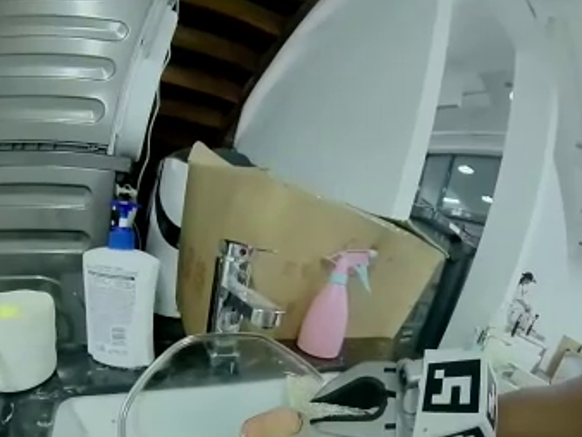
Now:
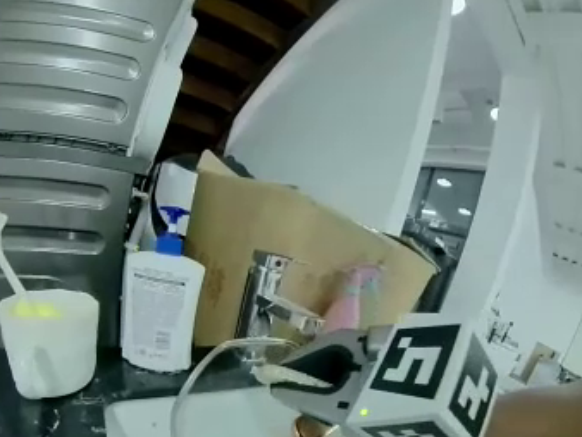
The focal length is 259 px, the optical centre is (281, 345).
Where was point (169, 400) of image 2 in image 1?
[124, 396]
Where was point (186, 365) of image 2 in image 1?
[147, 361]
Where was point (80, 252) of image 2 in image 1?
[67, 251]
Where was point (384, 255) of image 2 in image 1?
[378, 240]
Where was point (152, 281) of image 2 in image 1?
[104, 277]
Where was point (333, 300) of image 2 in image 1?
[317, 290]
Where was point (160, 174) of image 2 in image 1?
[164, 170]
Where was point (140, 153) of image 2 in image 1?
[123, 151]
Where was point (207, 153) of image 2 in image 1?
[198, 145]
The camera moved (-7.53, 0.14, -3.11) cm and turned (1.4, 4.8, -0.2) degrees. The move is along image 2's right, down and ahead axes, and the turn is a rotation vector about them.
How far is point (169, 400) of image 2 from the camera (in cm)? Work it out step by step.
In image 1: (124, 396)
Lens distortion: too large to triangulate
Depth by eye ≈ 29.6 cm
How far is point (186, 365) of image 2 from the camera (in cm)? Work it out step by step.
In image 1: (147, 361)
Lens distortion: too large to triangulate
Depth by eye ≈ 33.5 cm
